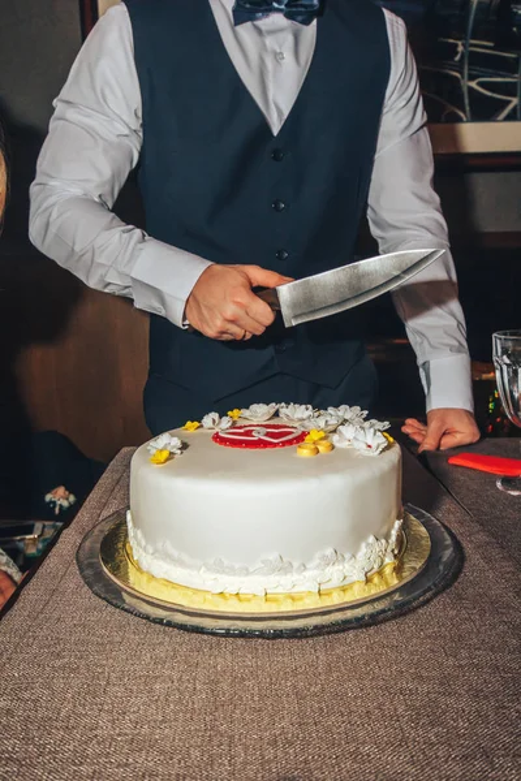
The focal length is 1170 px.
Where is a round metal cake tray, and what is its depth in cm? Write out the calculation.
Location: (283, 622)
Edge pixels: (90, 589), (455, 578)
Size in the image = sqrt((455 - 90)**2 + (589 - 578)**2) = 365 px
True size ~ 33.7 cm
Depth = focal length * true size / size in the image = 1170 * 33.7 / 365 = 108.0 cm
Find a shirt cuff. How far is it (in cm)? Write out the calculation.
Location: (164, 279)
Edge pixels: (163, 242), (164, 316)
Size in the image = sqrt((164 - 163)**2 + (316 - 242)**2) = 74 px
True size ~ 9.6 cm
Depth = focal length * true size / size in the image = 1170 * 9.6 / 74 = 151.8 cm
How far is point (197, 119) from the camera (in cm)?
166.8
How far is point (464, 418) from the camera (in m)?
1.61
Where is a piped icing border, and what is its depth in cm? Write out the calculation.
Location: (267, 568)
Edge pixels: (142, 568), (395, 557)
Size in the image = sqrt((395 - 142)**2 + (568 - 557)**2) = 253 px
True size ~ 24.1 cm
Depth = focal length * true size / size in the image = 1170 * 24.1 / 253 = 111.5 cm
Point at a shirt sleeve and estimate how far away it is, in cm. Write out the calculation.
Location: (418, 229)
Edge pixels: (387, 14), (446, 405)
Size in the image = sqrt((446 - 387)**2 + (405 - 14)**2) = 395 px
True size ~ 61.3 cm
Depth = focal length * true size / size in the image = 1170 * 61.3 / 395 = 181.6 cm
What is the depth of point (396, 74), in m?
1.80
